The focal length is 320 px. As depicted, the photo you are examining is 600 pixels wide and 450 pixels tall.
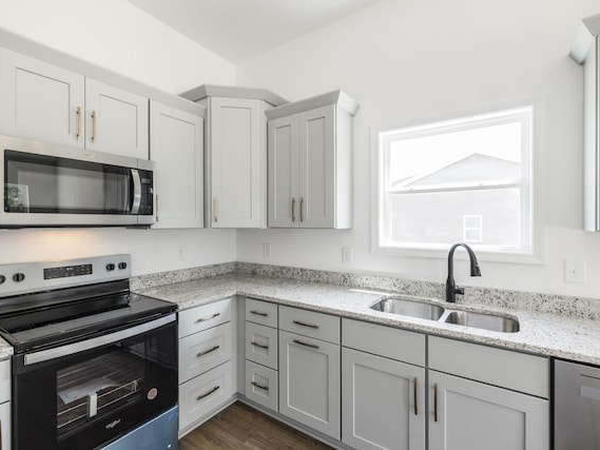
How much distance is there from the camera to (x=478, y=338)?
1415mm

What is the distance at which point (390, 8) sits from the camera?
229 centimetres

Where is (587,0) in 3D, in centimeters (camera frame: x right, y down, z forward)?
(151, -118, 168)

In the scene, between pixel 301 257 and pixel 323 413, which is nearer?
pixel 323 413

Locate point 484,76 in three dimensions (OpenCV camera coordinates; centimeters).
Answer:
(113, -91, 195)

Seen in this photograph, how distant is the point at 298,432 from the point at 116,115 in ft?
7.50

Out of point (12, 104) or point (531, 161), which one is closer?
point (12, 104)

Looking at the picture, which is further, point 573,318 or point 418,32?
point 418,32

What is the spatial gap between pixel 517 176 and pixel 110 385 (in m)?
2.54

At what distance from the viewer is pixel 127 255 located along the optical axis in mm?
2171

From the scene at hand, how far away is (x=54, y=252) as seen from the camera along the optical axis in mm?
1853

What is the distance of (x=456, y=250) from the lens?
6.71 feet

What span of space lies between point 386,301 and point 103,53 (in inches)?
100

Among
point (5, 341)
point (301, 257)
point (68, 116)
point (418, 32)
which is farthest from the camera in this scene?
point (301, 257)

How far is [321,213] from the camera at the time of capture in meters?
2.26

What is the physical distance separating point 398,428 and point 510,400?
582 mm

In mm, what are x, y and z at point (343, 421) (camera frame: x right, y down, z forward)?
(250, 1140, 1840)

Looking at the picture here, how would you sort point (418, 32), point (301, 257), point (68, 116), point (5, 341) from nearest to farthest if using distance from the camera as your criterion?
point (5, 341)
point (68, 116)
point (418, 32)
point (301, 257)

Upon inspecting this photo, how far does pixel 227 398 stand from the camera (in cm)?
226

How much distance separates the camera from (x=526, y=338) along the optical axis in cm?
137

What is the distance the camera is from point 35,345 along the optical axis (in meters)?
1.27

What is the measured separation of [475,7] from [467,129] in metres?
0.73

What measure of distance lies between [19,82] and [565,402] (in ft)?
9.06
